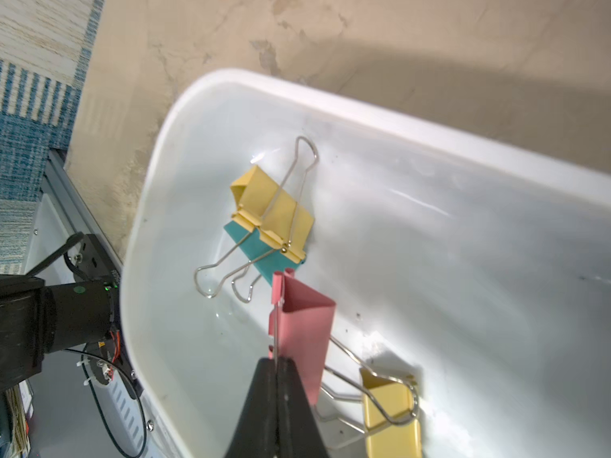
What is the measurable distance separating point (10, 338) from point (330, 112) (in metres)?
0.290

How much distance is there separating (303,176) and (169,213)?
3.35 inches

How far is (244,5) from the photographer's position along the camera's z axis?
215mm

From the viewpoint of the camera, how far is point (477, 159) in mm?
74

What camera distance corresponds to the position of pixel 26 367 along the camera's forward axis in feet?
0.676

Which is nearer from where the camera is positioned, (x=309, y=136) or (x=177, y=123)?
(x=177, y=123)

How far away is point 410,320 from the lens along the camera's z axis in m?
0.143

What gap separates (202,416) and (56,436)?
0.444m

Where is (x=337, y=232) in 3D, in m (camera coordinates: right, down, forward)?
(0.018, 0.002, 0.161)

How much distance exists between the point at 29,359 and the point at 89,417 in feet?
0.569

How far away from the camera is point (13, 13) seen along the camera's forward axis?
1.044ft

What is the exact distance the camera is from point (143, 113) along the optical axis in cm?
28.5

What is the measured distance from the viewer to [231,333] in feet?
0.626

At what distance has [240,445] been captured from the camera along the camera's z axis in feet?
0.197

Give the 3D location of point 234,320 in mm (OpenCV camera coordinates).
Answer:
(-53, 62, 194)

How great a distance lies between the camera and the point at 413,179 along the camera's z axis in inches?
5.54

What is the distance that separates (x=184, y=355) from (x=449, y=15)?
236 mm

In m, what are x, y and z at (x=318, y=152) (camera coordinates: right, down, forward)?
(0.007, -0.043, 0.164)

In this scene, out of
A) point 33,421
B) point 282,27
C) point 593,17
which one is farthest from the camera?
point 33,421

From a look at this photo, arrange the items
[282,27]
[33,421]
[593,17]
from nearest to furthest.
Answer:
[593,17], [282,27], [33,421]

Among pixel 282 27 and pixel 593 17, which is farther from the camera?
pixel 282 27

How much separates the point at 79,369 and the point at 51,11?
47.6 cm

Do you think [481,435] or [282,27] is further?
[282,27]
